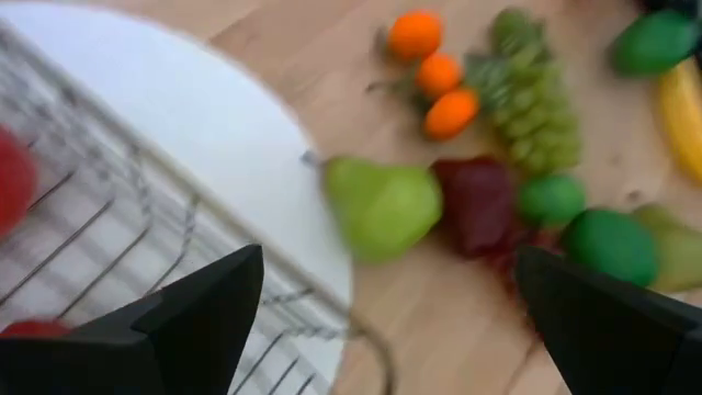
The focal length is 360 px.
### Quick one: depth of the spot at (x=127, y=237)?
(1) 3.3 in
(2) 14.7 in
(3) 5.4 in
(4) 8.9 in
(4) 8.9 in

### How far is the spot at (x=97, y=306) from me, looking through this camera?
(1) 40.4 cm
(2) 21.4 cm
(2) 21.4 cm

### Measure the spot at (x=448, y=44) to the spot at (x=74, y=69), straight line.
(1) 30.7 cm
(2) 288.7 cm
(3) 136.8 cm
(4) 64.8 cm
(1) 30.7 cm

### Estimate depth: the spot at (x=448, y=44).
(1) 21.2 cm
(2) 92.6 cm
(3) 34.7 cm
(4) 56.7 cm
(3) 34.7 cm

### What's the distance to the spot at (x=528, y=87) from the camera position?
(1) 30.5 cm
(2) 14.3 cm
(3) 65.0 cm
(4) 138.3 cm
(1) 30.5 cm

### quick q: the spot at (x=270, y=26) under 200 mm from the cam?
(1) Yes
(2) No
(2) No

